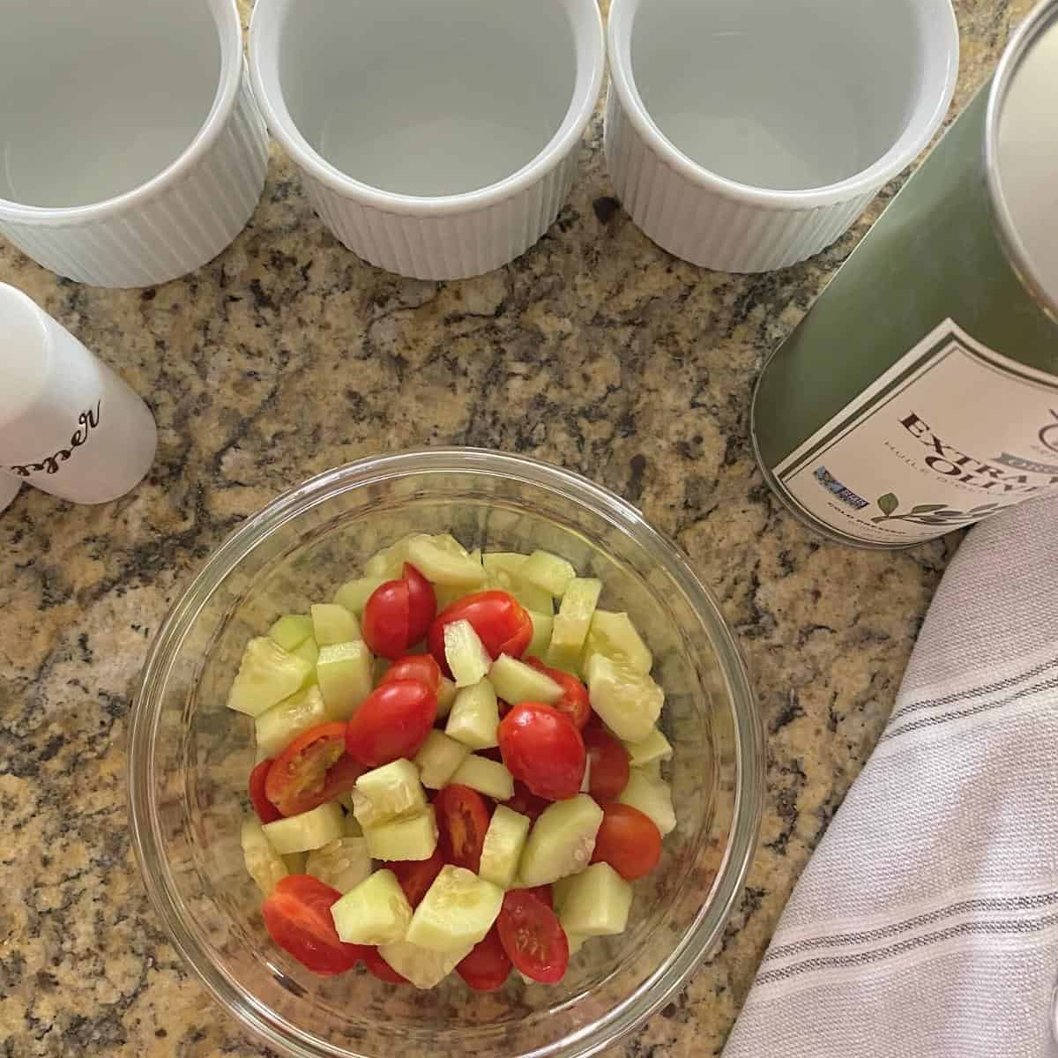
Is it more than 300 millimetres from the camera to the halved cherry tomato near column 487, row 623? yep
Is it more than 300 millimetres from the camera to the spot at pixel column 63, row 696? yep
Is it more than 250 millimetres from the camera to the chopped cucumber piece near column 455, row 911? yep
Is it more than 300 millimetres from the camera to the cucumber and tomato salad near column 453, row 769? yep
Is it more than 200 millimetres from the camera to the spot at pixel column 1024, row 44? yep
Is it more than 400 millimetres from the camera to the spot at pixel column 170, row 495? yep
